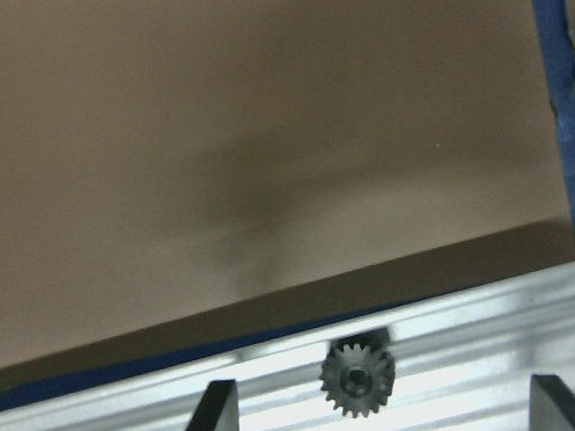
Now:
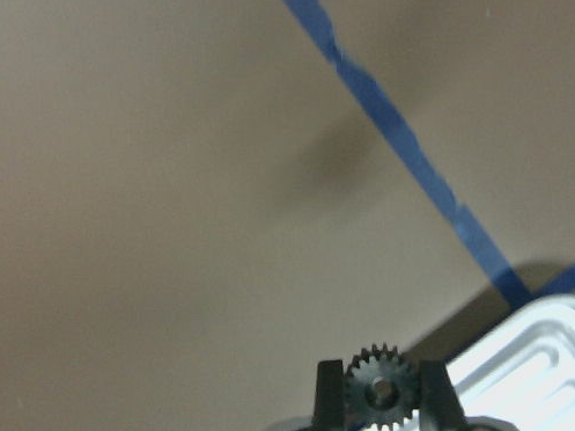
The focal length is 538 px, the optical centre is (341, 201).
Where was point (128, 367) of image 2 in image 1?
[52, 137]
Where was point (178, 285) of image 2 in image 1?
[162, 52]
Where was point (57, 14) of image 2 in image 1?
out of view
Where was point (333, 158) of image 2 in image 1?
out of view
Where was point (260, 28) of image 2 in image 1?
out of view
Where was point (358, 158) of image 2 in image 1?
out of view
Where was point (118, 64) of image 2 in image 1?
out of view
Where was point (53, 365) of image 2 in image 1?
out of view
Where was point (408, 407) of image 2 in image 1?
on the gripper
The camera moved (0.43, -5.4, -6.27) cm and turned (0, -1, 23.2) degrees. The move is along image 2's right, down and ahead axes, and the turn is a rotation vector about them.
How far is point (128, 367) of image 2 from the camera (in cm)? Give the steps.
Match in image 1: (52, 137)
Lens distortion: small
With the camera's turn undone = (52, 137) rotated by (0, 1, -23.2) degrees = (62, 254)
Shift in y = 254 - 367 = -113 px
Pixels from centre = 254 - 201 = 53 px
Depth = (focal length * move down - pixels from centre * move ahead) / shift = (538 * (-5.4) - 53 * (-6.27)) / (-113) = (-2905.2 - (-332.31)) / (-113) = -2572.89 / (-113) = 22.8 cm
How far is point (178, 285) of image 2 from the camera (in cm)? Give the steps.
Match in image 1: (162, 52)
Lens distortion: small
With the camera's turn undone = (162, 52) rotated by (0, 1, -23.2) degrees = (128, 133)
Shift in y = 133 - 285 = -152 px
Pixels from centre = 133 - 201 = -68 px
Depth = (focal length * move down - pixels from centre * move ahead) / shift = (538 * (-5.4) - (-68) * (-6.27)) / (-152) = (-2905.2 - 426.36) / (-152) = -3331.56 / (-152) = 21.9 cm
